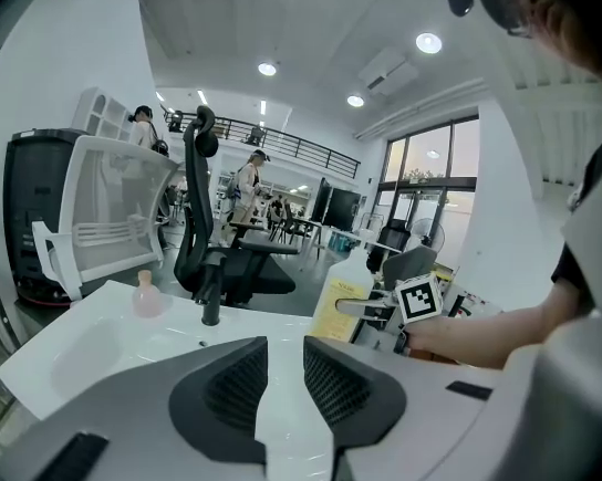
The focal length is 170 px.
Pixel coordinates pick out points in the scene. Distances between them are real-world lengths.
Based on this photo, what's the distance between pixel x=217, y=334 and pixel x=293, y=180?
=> 584.2 cm
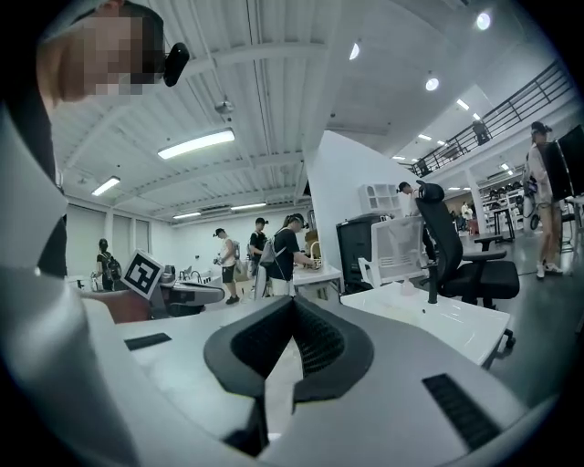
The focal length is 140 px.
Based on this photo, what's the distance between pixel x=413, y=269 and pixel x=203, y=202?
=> 528.9 cm
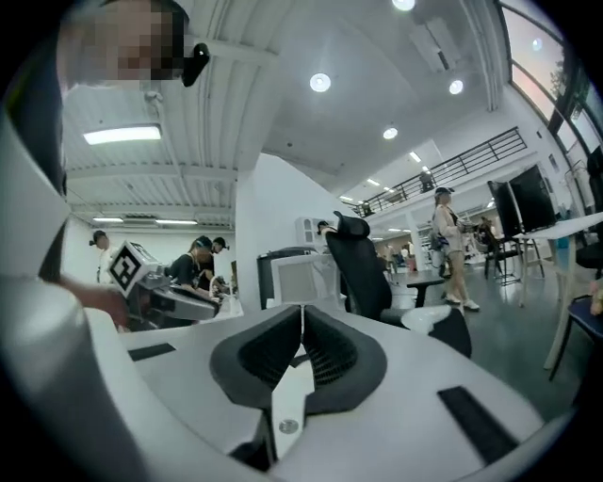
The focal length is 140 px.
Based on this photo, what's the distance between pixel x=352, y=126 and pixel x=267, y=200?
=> 421.5 cm
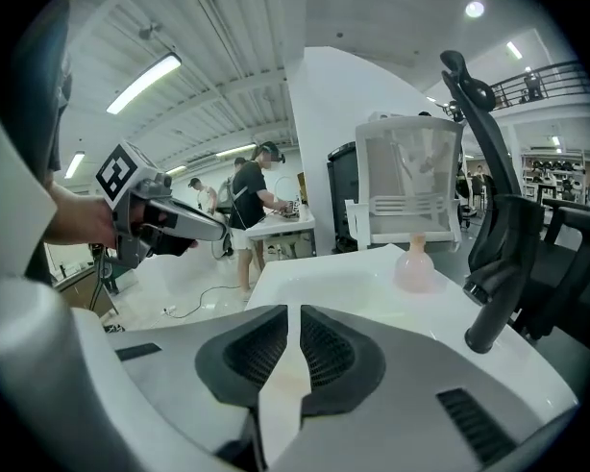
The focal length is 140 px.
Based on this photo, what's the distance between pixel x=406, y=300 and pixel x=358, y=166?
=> 51.5 cm
